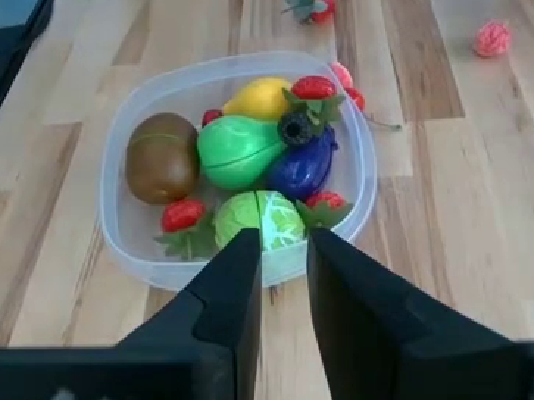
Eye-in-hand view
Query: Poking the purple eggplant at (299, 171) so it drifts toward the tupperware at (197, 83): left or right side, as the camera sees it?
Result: Right
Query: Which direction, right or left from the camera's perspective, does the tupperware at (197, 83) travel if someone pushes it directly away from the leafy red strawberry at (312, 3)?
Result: Left
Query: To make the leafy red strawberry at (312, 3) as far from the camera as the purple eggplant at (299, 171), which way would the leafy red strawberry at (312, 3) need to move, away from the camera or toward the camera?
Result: Toward the camera
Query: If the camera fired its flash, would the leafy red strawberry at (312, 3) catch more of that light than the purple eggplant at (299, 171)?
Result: No
